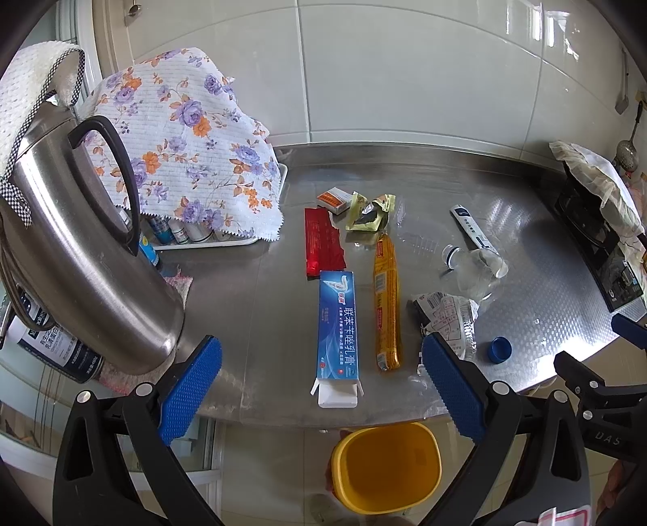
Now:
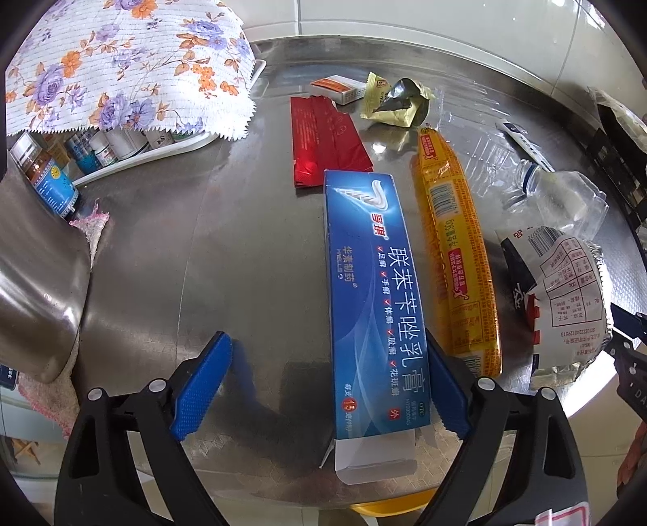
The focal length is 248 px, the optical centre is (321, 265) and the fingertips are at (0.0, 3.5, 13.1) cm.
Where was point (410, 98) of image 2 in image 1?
[376, 212]
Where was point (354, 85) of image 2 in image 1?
[345, 198]
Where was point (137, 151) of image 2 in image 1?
[205, 237]
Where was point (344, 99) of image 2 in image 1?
[337, 211]
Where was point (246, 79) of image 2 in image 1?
[275, 194]
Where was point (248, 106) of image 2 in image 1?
[278, 218]
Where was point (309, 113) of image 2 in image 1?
[315, 224]
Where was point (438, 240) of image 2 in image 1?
[375, 302]
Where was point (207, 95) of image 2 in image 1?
[254, 211]
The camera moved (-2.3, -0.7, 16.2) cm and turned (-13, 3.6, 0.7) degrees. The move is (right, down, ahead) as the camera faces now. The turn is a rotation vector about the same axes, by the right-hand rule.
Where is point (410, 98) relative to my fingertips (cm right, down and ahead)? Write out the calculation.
In image 1: (376, 212)
Lens distortion: too large to triangulate
Depth ~ 18.0 cm
Right of the camera ~ 8.1 cm
Down from the camera ~ -15.4 cm
From the fingertips = (right, down, depth) - fingertips = (8.1, -15.4, 18.0) - (0.0, 3.5, 13.1) = (8.1, -18.9, 4.9) cm
Between the fingers? no
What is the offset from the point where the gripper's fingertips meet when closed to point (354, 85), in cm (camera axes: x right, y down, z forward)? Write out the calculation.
In image 1: (345, 198)
Lens distortion: too large to triangulate
Depth ~ 22.1 cm
Right of the camera ~ 3.7 cm
Down from the camera ~ -20.0 cm
From the fingertips = (right, down, depth) - fingertips = (3.7, -20.0, 22.1) - (0.0, 3.5, 13.1) = (3.7, -23.5, 9.0) cm
Between the fingers? no
